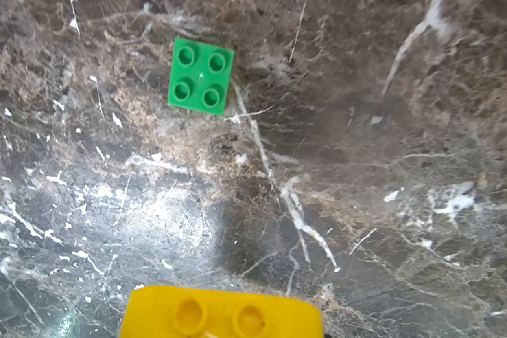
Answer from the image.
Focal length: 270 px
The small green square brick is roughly 1.3 inches across.
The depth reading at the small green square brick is 5.7 inches.
